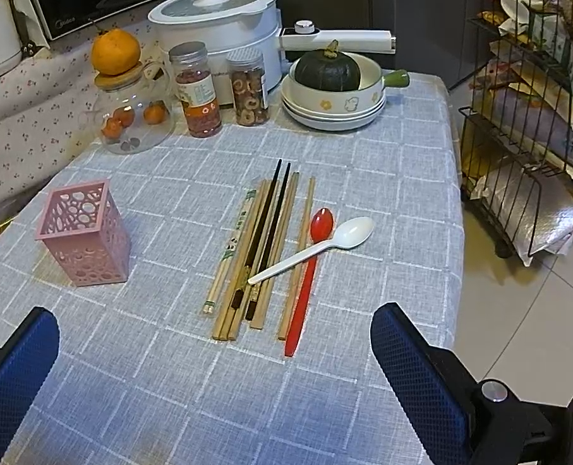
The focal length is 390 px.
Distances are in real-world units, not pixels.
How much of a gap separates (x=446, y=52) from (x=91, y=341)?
112.1 cm

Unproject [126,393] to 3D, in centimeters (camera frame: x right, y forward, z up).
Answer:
(-14.7, 33.0, -15.9)

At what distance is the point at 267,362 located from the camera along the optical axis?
35.3 centimetres

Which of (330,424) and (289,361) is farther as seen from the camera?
(289,361)

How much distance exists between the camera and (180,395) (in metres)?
0.332

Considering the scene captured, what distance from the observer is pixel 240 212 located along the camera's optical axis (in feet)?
1.600

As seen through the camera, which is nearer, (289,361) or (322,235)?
(289,361)

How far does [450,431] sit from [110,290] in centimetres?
41.6

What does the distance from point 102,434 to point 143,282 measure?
0.596 ft

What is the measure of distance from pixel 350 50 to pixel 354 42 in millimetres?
16

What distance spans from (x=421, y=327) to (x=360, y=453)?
137 millimetres

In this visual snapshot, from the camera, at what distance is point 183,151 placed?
1.904 feet

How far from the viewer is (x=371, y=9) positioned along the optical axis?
2.470ft

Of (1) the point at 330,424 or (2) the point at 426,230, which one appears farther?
(2) the point at 426,230

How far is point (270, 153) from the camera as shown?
0.562 metres

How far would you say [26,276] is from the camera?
1.393ft

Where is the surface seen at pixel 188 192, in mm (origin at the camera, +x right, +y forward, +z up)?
(-133, 517, 54)

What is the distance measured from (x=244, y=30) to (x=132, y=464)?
1.958 ft

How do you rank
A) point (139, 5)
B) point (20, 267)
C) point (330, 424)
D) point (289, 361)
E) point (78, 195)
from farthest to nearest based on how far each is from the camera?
point (139, 5) → point (20, 267) → point (78, 195) → point (289, 361) → point (330, 424)

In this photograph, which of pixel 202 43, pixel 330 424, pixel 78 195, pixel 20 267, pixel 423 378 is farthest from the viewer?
pixel 202 43

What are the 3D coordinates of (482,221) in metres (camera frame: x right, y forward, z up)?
(0.434, 0.781, 0.016)

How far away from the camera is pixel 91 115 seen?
55.0 centimetres

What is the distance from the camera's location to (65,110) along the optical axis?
702 millimetres
